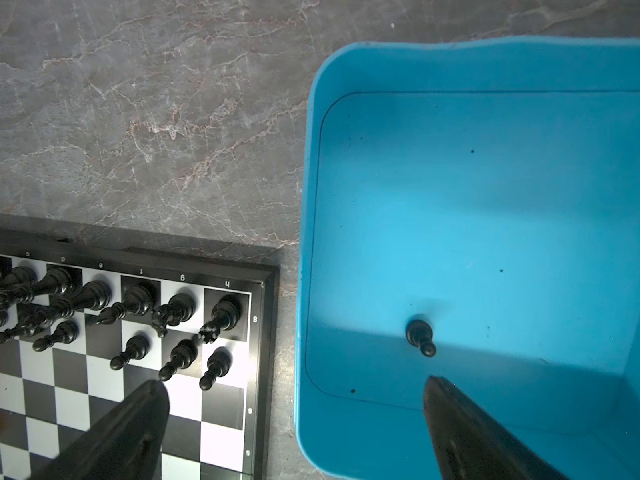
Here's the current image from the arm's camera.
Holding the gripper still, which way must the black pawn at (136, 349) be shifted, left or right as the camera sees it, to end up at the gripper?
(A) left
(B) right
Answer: (B) right
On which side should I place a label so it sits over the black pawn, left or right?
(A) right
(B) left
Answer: (B) left
